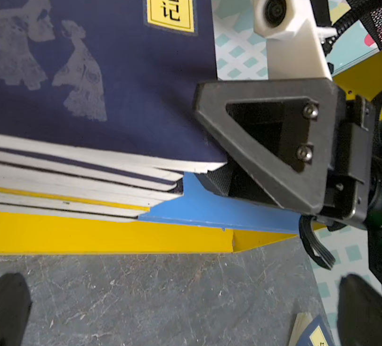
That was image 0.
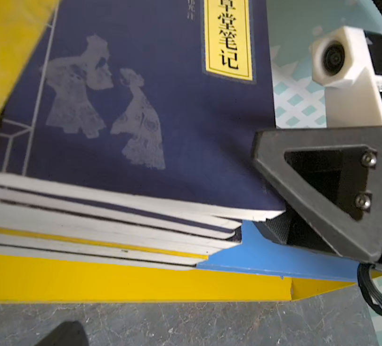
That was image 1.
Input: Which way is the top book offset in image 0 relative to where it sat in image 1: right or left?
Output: left
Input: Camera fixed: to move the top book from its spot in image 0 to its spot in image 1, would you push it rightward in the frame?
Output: yes
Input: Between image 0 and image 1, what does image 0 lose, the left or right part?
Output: left
